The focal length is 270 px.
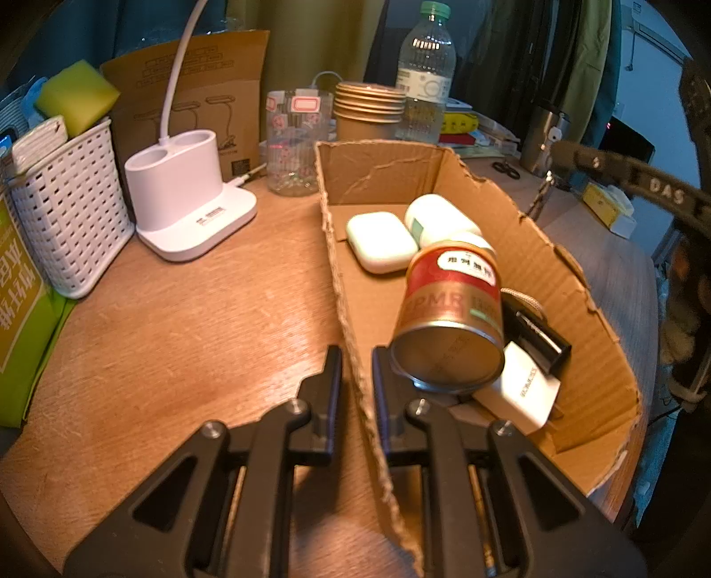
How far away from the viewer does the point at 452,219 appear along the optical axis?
0.170m

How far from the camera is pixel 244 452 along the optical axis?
63 mm

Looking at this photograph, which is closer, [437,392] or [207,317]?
[437,392]

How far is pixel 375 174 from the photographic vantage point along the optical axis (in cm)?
23.2

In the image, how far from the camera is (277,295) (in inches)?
6.77

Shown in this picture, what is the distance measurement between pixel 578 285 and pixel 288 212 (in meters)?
0.232

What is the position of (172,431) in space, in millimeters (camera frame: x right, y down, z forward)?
(-91, 73, 102)

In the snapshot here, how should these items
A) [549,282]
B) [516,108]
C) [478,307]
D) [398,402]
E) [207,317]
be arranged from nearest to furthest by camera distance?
1. [398,402]
2. [478,307]
3. [549,282]
4. [207,317]
5. [516,108]

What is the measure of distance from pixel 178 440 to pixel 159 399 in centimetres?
2.6

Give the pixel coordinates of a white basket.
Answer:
(67,214)

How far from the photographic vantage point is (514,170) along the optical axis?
41.8 cm

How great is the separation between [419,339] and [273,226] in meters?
0.166

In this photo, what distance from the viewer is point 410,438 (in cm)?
6.8

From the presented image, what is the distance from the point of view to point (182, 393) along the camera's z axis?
0.385 ft

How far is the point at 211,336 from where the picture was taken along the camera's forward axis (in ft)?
0.473

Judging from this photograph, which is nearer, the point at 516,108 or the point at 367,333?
the point at 367,333

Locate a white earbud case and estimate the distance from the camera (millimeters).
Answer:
[380, 240], 184 millimeters

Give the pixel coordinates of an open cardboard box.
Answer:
(591,338)

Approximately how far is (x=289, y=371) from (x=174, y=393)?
0.219ft

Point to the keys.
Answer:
[540,196]

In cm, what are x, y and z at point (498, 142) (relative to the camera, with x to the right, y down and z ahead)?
(32.4, -32.2, 47.4)
